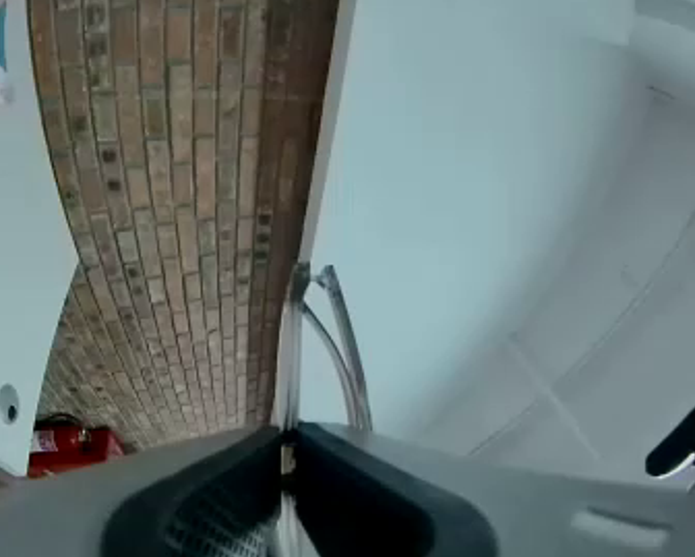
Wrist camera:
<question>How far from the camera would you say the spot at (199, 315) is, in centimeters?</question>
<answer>103.0 centimeters</answer>
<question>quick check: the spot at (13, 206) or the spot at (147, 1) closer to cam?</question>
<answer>The spot at (13, 206)</answer>
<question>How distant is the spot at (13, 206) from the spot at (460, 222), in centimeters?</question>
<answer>121.6 centimeters</answer>
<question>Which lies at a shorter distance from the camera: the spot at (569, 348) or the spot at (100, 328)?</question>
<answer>The spot at (100, 328)</answer>
